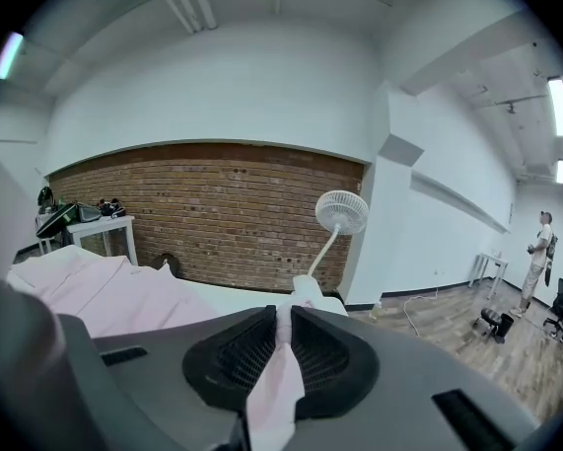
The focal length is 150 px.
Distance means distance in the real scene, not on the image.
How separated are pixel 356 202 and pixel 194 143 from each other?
4.625ft

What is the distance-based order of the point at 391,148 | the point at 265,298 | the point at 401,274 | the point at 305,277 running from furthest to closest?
the point at 401,274 → the point at 391,148 → the point at 305,277 → the point at 265,298

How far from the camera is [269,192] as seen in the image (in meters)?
1.25

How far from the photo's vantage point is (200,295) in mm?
302

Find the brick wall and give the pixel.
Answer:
(211, 223)

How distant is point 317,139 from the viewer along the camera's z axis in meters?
1.07

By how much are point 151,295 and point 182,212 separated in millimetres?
1199

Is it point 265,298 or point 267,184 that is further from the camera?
point 267,184

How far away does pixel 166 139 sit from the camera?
997 millimetres

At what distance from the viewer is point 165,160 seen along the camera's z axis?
3.738 feet

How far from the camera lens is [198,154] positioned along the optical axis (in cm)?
115.5

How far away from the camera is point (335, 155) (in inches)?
44.77

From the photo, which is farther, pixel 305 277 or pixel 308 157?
pixel 308 157

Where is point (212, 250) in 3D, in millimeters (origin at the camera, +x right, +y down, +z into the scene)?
(-655, 228, 1320)

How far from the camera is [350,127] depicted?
105.8cm

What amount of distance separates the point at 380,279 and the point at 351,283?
0.31 meters

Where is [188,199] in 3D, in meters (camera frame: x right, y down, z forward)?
(-0.841, -0.242, 1.224)

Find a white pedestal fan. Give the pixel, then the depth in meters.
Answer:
(341,212), 0.364 meters

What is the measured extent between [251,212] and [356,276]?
1.11 m
